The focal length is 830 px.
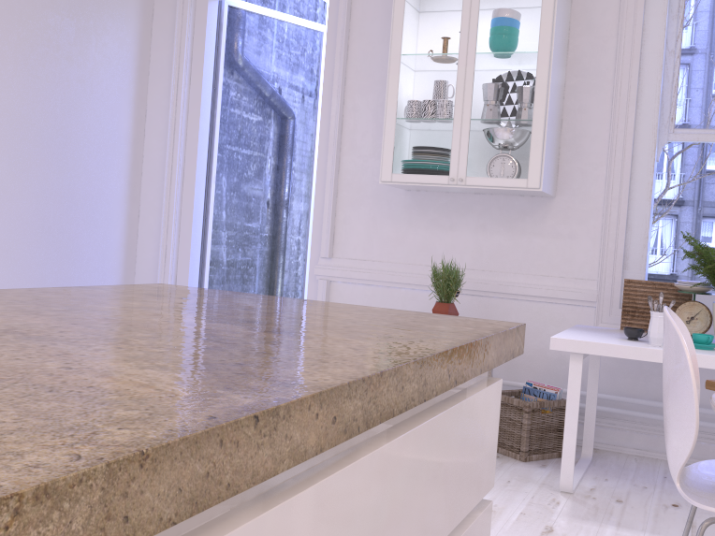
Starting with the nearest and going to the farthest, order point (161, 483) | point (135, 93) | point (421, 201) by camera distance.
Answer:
point (161, 483), point (421, 201), point (135, 93)

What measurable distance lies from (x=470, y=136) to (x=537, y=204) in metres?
0.56

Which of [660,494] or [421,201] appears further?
[421,201]

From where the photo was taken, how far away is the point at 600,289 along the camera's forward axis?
4178 mm

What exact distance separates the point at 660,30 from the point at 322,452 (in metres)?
4.05

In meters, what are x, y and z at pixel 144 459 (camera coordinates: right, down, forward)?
(-0.10, 0.09, 0.39)

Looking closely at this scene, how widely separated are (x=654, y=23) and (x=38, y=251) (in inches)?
135

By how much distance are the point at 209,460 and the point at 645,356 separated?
9.68 ft

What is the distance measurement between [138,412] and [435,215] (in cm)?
411

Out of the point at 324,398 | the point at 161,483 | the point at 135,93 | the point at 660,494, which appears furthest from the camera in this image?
the point at 135,93

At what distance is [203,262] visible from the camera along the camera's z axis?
5.35m

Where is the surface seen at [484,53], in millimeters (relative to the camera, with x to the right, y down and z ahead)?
(612, -1036, 4007)

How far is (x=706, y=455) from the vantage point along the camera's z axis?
13.1 ft

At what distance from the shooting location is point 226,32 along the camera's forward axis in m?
5.32

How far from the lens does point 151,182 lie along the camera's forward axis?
523cm

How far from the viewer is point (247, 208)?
5.56 metres

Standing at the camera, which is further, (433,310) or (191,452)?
(433,310)

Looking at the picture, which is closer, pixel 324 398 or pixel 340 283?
pixel 324 398

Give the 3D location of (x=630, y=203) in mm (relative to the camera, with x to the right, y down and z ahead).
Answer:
(1362, -323, 4166)

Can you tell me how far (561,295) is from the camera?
13.9 ft

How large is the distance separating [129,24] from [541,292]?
2.94 meters

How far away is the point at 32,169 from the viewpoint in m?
4.40

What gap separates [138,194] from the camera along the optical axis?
5255mm
